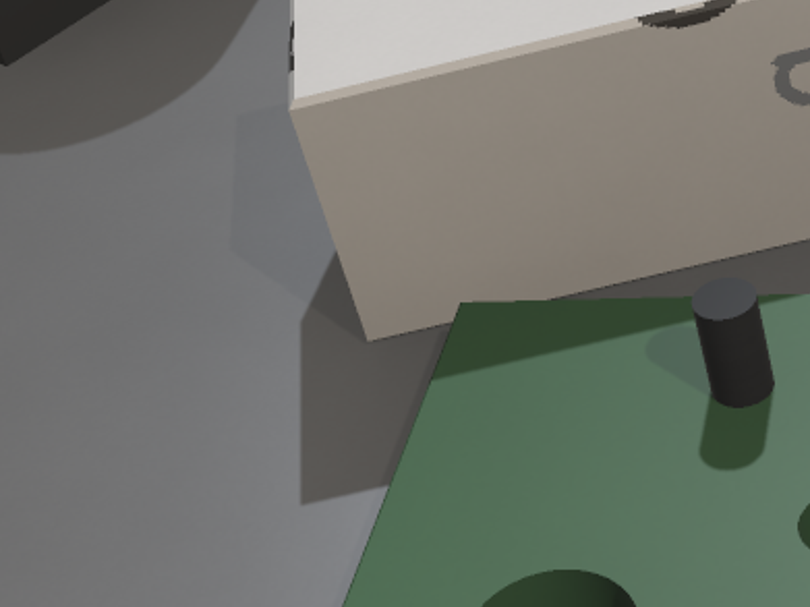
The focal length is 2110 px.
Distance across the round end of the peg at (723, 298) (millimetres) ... 7 millimetres
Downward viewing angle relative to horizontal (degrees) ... 36 deg
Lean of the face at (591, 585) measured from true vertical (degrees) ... 0 deg
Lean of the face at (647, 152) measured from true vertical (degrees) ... 0 deg
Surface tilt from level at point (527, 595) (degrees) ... 90 deg
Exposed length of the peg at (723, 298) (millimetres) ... 12 millimetres
